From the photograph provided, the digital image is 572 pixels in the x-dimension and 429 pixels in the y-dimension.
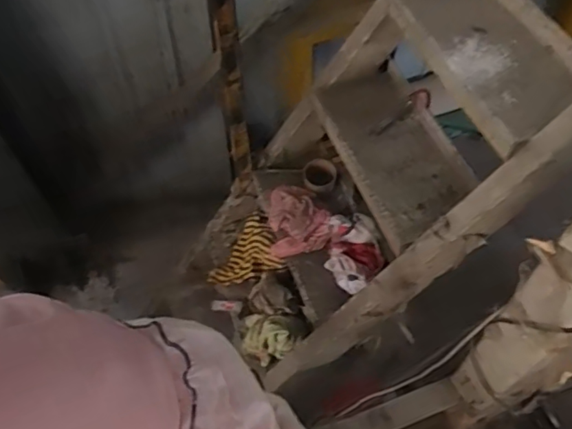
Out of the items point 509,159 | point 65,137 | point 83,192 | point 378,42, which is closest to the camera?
point 509,159

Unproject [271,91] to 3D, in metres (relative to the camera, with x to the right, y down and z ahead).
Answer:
(-0.062, -0.530, 2.249)

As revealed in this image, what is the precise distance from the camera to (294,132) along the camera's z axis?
1.346m

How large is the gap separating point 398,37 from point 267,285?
67.5 cm

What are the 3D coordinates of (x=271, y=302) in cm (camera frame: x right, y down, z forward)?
(-3.7, 22.2, 132.2)

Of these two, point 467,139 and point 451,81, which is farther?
point 467,139

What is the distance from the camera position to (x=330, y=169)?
4.273ft

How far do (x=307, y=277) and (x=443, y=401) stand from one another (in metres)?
0.399

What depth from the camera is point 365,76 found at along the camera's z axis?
124.4cm

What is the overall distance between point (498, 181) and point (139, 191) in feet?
5.942

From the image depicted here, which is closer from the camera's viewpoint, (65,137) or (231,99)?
(231,99)

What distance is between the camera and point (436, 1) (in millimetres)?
1082

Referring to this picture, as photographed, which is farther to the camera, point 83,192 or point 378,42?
point 83,192

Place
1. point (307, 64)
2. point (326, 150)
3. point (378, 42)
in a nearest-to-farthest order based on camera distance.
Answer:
point (378, 42) < point (326, 150) < point (307, 64)

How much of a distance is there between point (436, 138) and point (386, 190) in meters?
0.204

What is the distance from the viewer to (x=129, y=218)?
242.1cm

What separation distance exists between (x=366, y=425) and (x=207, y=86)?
54.50 inches

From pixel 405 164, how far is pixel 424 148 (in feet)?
0.173

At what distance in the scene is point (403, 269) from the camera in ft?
3.310

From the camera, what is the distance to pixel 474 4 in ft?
3.450

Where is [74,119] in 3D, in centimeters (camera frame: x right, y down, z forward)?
(-61.0, -27.3, 152.1)

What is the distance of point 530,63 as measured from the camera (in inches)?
36.11

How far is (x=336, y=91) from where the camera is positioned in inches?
49.05
